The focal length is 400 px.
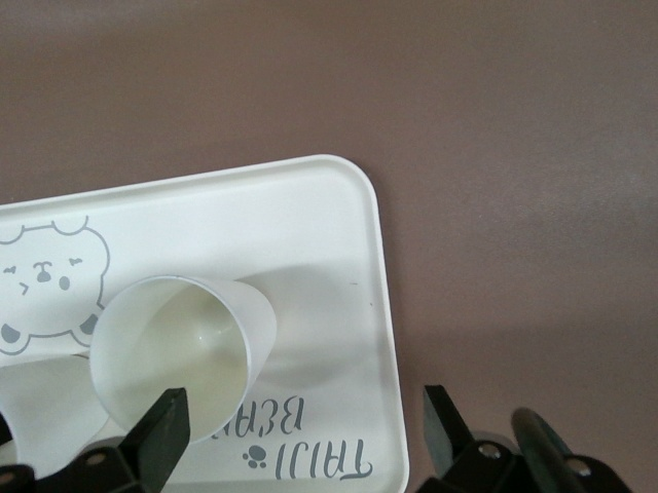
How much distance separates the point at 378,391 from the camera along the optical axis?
24.5 centimetres

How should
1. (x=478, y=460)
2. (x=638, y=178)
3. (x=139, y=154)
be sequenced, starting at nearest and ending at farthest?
(x=478, y=460) → (x=638, y=178) → (x=139, y=154)

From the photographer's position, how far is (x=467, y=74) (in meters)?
0.239

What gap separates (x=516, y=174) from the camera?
0.772 feet

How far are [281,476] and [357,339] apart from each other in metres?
0.102

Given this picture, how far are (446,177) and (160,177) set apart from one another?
186 mm

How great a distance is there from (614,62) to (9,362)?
439 mm

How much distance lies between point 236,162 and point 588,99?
0.216 m

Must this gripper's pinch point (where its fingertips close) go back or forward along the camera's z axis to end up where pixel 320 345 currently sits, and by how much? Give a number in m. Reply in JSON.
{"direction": "forward", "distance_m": 0.086}

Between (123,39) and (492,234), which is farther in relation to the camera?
(123,39)

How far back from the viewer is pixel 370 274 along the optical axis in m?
0.245

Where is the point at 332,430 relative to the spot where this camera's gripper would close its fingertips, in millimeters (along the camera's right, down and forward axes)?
(11, 55, 85)

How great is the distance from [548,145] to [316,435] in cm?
22.7

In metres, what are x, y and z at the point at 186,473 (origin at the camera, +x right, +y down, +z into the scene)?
(-0.097, 0.150, 0.262)

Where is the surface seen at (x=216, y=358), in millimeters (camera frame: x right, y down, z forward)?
(-73, 71, 253)

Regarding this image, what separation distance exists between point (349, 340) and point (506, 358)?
0.310 feet

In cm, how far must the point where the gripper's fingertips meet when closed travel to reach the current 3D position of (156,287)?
9.1

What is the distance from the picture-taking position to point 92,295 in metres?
0.271

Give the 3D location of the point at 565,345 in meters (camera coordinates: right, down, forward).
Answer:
(0.138, 0.057, 0.232)

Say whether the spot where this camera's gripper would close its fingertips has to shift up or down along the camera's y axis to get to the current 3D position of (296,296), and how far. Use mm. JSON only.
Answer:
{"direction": "up", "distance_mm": 29}

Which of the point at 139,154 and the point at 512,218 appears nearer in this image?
the point at 512,218

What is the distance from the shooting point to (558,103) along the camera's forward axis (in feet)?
0.762

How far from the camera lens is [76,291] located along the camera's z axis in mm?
273

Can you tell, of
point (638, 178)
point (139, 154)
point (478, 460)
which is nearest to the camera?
point (478, 460)

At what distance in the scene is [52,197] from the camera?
265mm

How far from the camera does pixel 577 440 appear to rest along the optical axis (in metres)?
0.231
